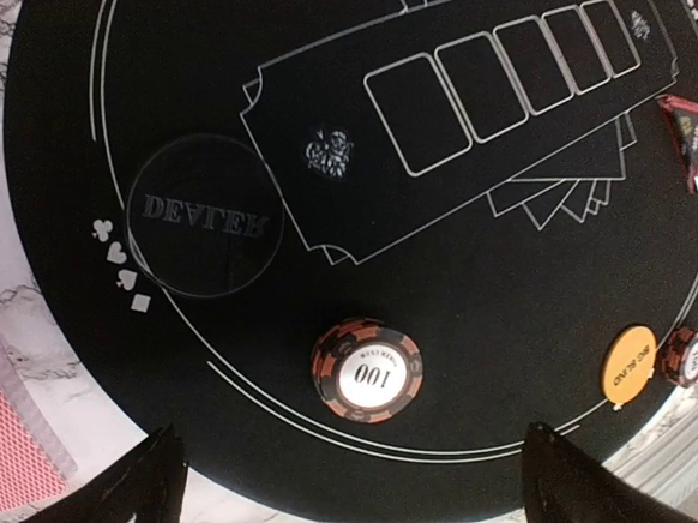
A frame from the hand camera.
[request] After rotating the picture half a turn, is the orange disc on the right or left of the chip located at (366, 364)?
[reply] Left.
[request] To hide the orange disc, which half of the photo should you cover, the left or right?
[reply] Right.
